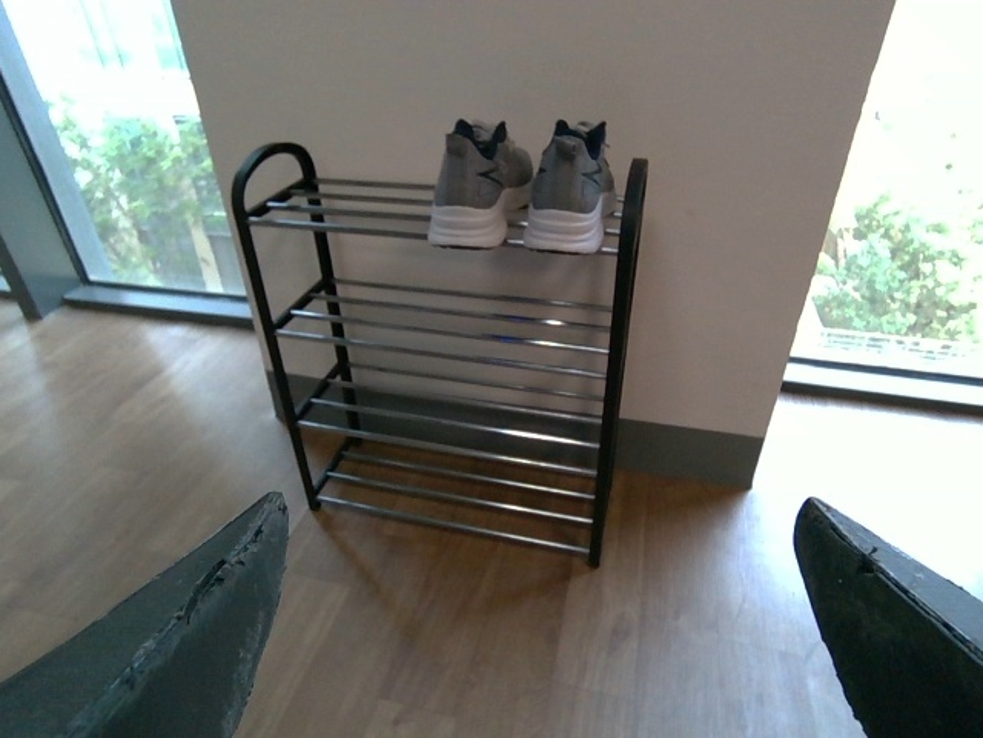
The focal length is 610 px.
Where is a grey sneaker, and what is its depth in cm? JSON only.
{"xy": [486, 172], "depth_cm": 67.0}
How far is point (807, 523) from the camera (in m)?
0.10
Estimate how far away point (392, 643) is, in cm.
82.4
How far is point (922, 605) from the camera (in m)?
0.07
